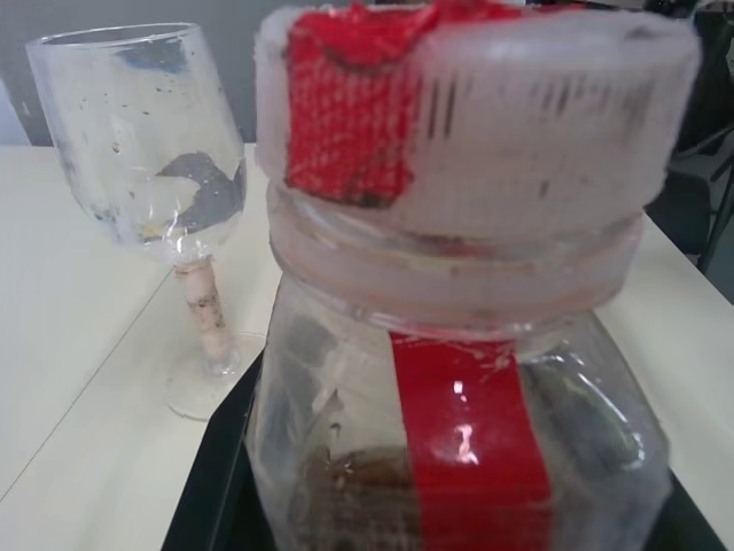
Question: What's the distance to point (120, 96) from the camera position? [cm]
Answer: 15.3 cm

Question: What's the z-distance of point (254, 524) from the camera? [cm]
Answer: 6.3 cm

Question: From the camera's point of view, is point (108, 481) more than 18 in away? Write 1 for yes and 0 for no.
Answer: 0

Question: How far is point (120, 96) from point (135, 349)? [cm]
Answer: 22.0 cm

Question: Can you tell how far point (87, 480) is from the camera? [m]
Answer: 0.241 m

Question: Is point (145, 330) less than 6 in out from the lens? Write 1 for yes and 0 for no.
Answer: 0

